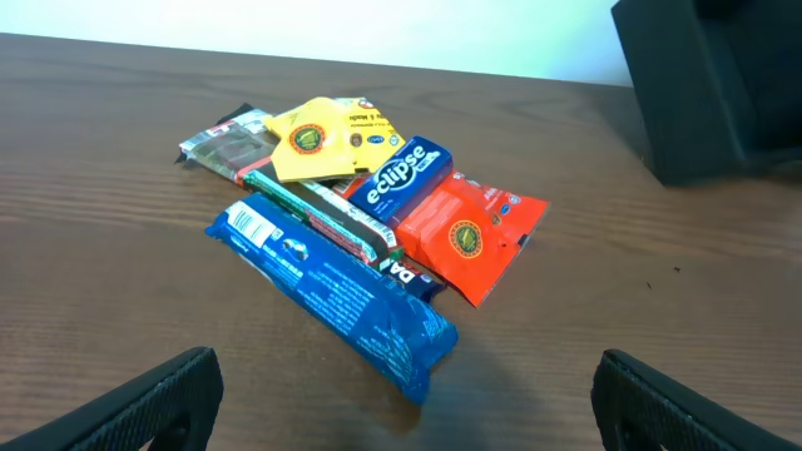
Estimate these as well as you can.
In the camera's view, which way, right or left, should the yellow packet near x=335, y=132 be pushed to move it away from the gripper? -> left
After a left-right flip of the picture, where would the yellow packet near x=335, y=132 sit relative to the red packet near x=464, y=233: left or right? -> right
In pixel coordinates where y counts downward from the top row, which of the red packet near x=464, y=233 or the long blue packet near x=380, y=318 has the smaller y value? -> the red packet
